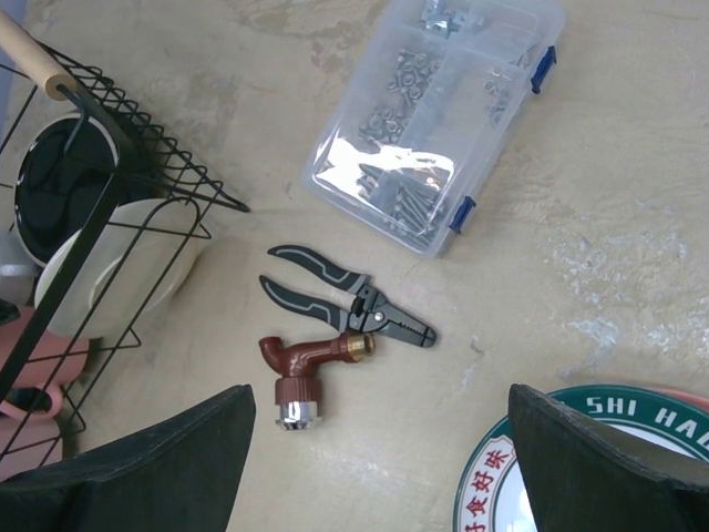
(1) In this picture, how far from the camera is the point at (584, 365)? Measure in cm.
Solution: 33.3 cm.
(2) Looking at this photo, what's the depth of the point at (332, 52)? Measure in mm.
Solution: 456 mm.
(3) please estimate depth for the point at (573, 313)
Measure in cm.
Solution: 33.9 cm.
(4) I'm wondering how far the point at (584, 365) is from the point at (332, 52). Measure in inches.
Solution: 13.8 in.
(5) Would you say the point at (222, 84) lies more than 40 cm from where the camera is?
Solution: Yes.
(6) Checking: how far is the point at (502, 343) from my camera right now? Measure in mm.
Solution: 360 mm.
